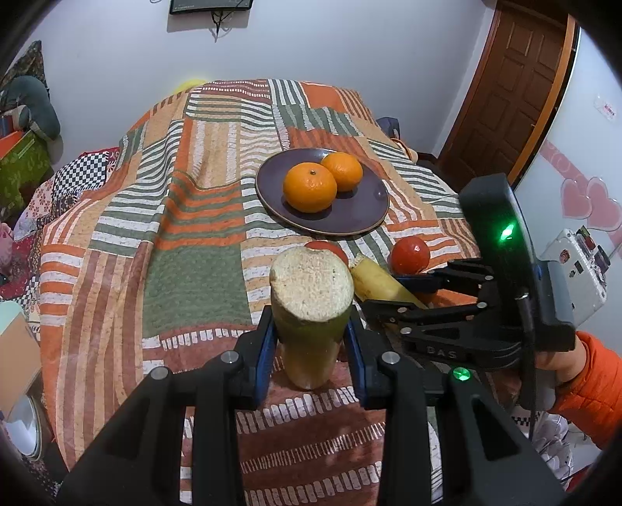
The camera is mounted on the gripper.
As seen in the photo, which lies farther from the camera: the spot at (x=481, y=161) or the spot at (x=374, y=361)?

spot at (x=481, y=161)

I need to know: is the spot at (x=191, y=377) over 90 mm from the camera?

No

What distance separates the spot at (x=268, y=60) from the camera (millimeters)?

977

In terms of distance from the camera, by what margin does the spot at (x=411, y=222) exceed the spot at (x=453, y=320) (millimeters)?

188

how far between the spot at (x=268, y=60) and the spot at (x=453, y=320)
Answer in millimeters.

1403

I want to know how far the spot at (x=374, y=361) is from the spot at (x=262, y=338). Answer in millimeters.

45

